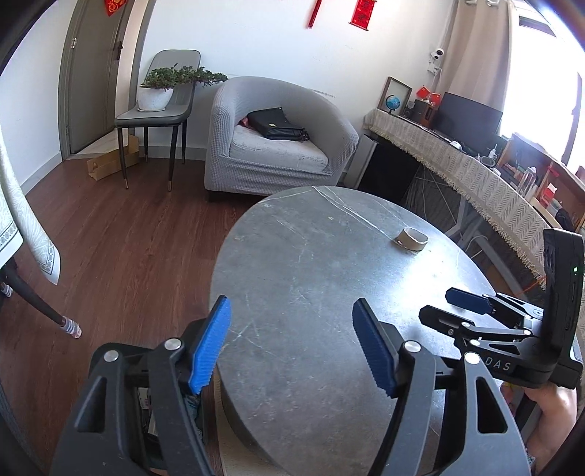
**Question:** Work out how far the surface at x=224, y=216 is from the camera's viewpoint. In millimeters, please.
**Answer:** approx. 1081 millimeters

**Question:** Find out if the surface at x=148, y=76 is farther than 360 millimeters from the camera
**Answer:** yes

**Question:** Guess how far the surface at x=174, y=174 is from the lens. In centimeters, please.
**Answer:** approx. 128 centimeters

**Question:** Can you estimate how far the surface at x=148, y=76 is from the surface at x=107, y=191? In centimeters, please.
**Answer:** approx. 70 centimeters

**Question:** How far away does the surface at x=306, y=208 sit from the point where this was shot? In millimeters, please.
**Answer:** approx. 313 millimeters

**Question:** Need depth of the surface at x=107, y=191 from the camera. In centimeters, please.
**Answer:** approx. 98 centimeters

